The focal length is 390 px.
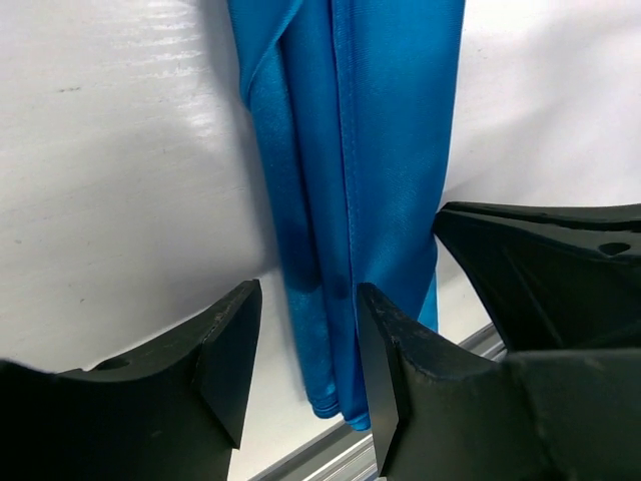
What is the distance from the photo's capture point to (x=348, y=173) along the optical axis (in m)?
0.14

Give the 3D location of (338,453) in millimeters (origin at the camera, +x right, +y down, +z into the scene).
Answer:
(10, 143, 268)

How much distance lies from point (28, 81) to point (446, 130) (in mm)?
141

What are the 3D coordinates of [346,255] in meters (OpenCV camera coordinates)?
(0.009, 0.004, 0.158)

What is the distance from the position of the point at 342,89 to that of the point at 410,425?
0.10 metres

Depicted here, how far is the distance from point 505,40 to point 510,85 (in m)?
0.02

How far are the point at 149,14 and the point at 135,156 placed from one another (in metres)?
0.04

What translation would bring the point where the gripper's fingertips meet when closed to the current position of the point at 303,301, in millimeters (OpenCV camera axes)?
(-2, 7, 19)

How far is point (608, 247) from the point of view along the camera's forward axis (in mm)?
135

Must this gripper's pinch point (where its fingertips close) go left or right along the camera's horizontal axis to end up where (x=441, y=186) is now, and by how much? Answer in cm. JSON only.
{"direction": "right", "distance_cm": 6.0}

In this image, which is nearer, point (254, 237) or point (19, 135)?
point (19, 135)

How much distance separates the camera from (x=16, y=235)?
105mm

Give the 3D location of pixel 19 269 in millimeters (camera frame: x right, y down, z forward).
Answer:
(-86, 6, 109)

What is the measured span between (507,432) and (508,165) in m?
0.22

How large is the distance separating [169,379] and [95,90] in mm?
79

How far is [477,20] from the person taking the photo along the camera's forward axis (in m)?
0.16

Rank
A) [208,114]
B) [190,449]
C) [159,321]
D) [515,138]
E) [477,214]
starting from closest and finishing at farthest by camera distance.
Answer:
[190,449] < [208,114] < [159,321] < [477,214] < [515,138]

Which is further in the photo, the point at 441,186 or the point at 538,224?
the point at 441,186

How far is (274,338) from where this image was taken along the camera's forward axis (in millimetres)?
181

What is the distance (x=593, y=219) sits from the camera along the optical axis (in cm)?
15.0

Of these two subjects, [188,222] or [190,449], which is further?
[188,222]

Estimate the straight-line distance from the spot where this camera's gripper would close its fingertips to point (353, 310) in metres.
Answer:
0.04

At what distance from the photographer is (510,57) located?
183 mm

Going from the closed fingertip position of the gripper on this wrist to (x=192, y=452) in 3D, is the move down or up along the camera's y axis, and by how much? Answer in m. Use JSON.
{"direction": "down", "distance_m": 0.024}

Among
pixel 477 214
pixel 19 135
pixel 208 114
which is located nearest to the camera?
pixel 19 135

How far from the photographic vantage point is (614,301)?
0.14 metres

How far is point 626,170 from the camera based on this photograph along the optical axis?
33.0 centimetres
